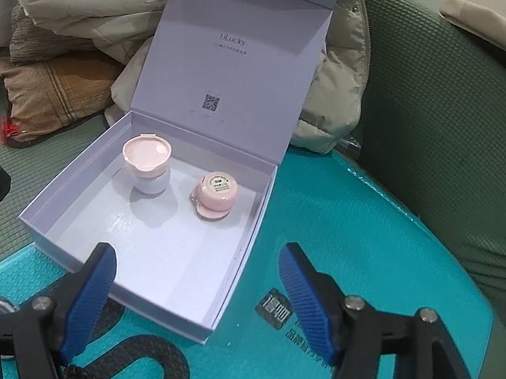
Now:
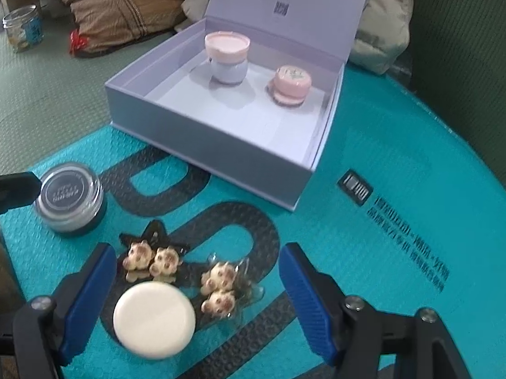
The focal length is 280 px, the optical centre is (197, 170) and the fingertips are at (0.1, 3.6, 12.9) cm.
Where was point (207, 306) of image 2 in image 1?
out of view
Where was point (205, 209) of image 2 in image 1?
[120, 343]
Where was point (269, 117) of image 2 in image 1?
[188, 236]
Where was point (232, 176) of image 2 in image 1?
[144, 312]
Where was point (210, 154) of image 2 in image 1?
[123, 292]
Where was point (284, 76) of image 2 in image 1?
[208, 189]
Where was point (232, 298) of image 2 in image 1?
out of view
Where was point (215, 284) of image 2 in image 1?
out of view
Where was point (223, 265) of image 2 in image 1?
out of view
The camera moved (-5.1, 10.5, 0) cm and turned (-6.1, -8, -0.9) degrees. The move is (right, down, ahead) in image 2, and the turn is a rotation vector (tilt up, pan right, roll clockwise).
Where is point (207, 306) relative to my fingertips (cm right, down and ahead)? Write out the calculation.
Same point in image 1: out of view, so can't triangulate
Depth ~ 16.8 cm
Right of the camera ~ 0.7 cm
Down from the camera ~ 8.9 cm
Offset = (right, down, depth) - fingertips = (0.7, 8.9, 16.8) - (0.1, 3.6, 12.9) = (0.6, 5.3, 3.9) cm
If I closed now, would that point be between the fingertips? no
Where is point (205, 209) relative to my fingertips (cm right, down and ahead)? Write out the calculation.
Same point in image 1: (120, 343)
Lens distortion: too large to triangulate
Depth ~ 24.9 cm
Right of the camera = (x - centre x) * depth / focal length = (205 - 197) * 24.9 / 280 = 0.7 cm
Down from the camera = (y - centre y) * depth / focal length = (209 - 170) * 24.9 / 280 = 3.5 cm
Offset = (right, down, depth) - fingertips = (0.7, 3.5, 24.9) - (0.1, 3.6, 12.9) = (0.6, -0.1, 12.0) cm
If I closed now, would that point be between the fingertips? no
